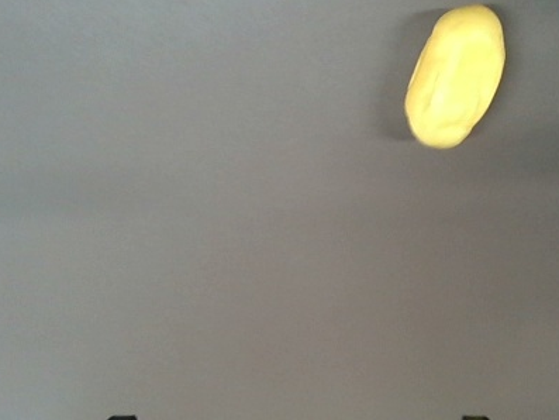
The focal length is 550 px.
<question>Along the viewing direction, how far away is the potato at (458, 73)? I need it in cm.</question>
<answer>about 33.2 centimeters</answer>
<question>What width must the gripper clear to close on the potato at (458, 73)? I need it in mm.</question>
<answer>about 51 millimeters</answer>
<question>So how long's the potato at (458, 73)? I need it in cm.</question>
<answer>about 8.8 centimeters</answer>
